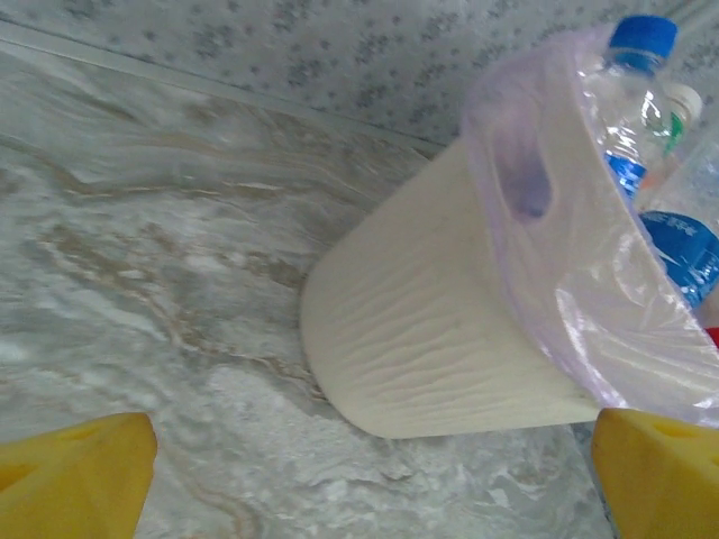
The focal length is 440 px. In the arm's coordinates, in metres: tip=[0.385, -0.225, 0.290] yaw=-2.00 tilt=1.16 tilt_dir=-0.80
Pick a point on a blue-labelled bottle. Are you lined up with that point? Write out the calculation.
Blue-labelled bottle: at (630, 109)
Going straight down, the gripper lands at: (90, 512)
Error right in the picture ≈ 0.146 m
Error up in the picture ≈ 0.182 m
Picture right, in the arm's axes = (cos(yaw), sin(yaw)) = (cos(-2.00), sin(-2.00)) = (-0.416, -0.909)
Picture up, in the arm's axes = (-sin(yaw), cos(yaw)) = (0.909, -0.416)
Move = error right × picture right + error up × picture up = 0.146 × (-0.416, -0.909) + 0.182 × (0.909, -0.416) = (0.105, -0.208) m
New position = tip + move = (0.385, -0.225) + (0.105, -0.208) = (0.490, -0.433) m
Length of the move = √(0.105² + (-0.208)²) = 0.233 m
Lined up (within 0.02 m)? 0.233 ≥ 0.02, so no
